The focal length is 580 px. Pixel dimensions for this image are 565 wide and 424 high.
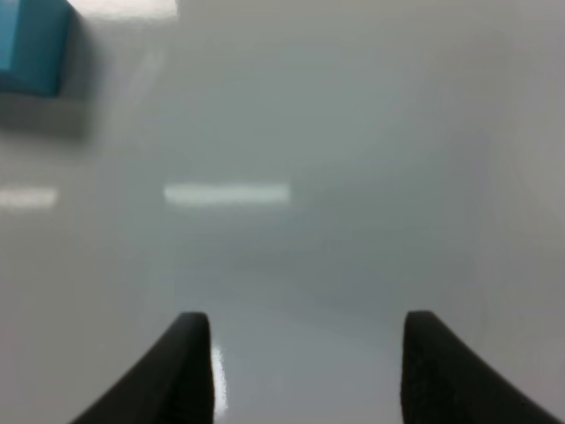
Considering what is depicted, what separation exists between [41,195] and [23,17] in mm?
73

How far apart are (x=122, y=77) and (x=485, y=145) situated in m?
0.17

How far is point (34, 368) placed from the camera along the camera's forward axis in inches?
9.91

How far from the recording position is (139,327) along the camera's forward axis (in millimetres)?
257

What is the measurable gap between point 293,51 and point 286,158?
0.157 ft

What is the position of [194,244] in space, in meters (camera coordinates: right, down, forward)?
(-0.039, 0.014, 0.259)

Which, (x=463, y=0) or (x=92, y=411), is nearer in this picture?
(x=92, y=411)

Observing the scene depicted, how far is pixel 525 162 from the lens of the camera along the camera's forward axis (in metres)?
0.28

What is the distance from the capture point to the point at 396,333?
10.80 inches

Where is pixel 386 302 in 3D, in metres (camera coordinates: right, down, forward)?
(0.049, 0.043, 0.273)

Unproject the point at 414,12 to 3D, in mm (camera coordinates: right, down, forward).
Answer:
(60, -91, 268)

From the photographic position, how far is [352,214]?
0.882 feet

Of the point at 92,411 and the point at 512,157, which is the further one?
the point at 512,157

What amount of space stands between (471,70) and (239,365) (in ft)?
0.57

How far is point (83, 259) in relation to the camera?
253 millimetres

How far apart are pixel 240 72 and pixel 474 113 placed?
11.1cm

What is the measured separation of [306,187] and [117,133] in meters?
0.09

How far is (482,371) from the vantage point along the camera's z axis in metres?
0.09

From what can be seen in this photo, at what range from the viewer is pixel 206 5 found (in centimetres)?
25.5

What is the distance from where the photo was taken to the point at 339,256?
0.27 metres
